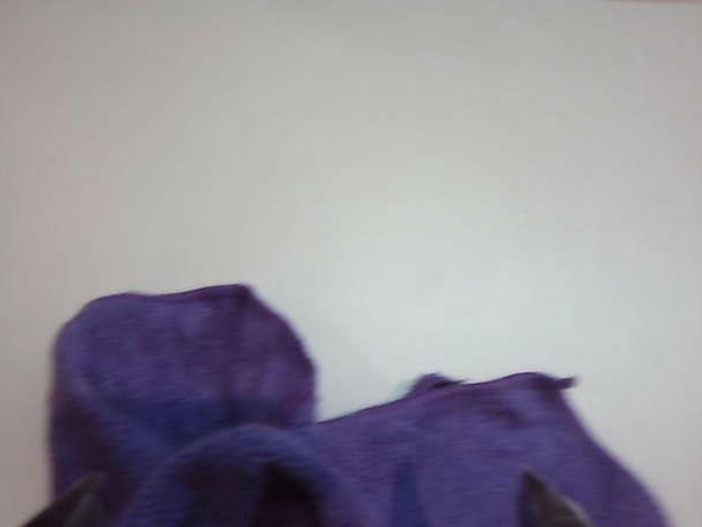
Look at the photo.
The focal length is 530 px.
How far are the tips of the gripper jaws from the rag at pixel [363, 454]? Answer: I estimate 7.0 centimeters.
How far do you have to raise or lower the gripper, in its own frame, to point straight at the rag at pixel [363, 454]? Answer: It's 4.6 centimeters down in the gripper's frame.
